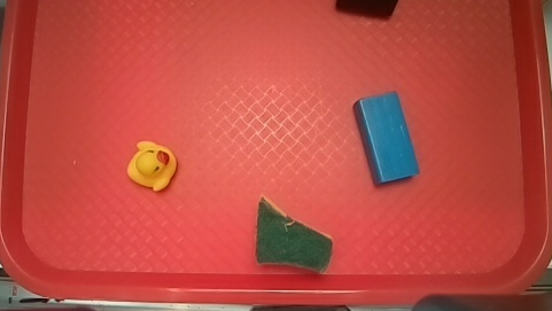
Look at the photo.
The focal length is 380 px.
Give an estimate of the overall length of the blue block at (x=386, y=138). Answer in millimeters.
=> It's about 60 mm long.
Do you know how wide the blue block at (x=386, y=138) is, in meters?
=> 0.032 m
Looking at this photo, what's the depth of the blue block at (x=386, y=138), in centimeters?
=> It's roughly 25.6 cm from the lens.
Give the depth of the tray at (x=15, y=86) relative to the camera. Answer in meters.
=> Close to 0.276 m.
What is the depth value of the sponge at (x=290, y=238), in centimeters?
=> About 24.1 cm.
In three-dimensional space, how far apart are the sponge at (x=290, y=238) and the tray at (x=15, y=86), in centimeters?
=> roughly 23.3 cm
